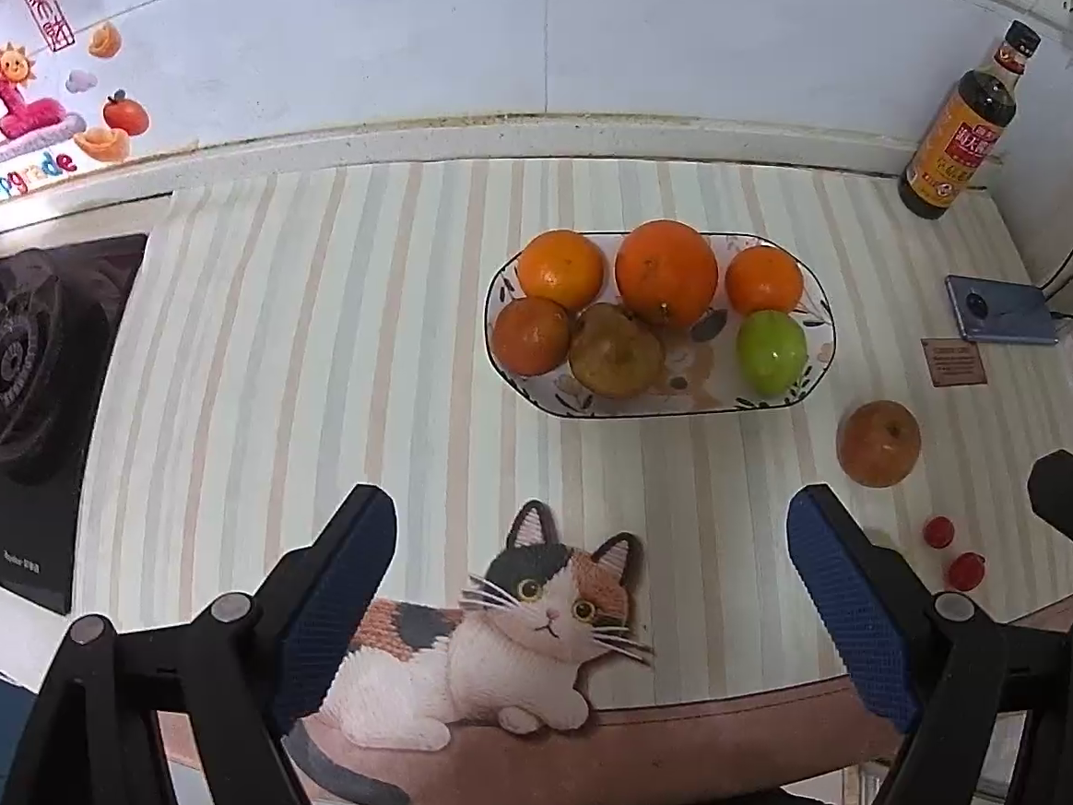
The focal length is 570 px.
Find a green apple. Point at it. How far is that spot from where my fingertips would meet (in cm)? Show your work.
Where the fingertips would meet: pixel (587, 480), depth ≈ 13.1 cm
Green apple: pixel (772, 349), depth ≈ 38.7 cm
Ahead = object depth - fingertip depth = 38.7 - 13.1 = 25.6 cm
Right of the fingertips ≈ 13.0 cm
Down from the fingertips ≈ -2.3 cm
Distance = sqrt(ahead^2 + right^2 + down^2) = sqrt(25.6^2 + 13.0^2 + (-2.3)^2) = 28.8 cm
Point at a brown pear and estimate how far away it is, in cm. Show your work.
Pixel: (614, 349)
Opposite edges: (576, 330), (656, 385)
Apparent span = sqrt((656 - 576)^2 + (385 - 330)^2) = 97 px
Real span ≈ 6.5 cm
Depth = focal length * real span / apparent span = 570 * 6.5 / 97 = 38.2 cm
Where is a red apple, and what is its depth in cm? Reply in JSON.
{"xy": [878, 444], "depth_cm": 35.9}
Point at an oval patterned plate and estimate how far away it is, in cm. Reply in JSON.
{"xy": [816, 357], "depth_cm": 42.3}
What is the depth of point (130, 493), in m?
0.350
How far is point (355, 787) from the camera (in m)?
0.272
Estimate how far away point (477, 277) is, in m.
0.463
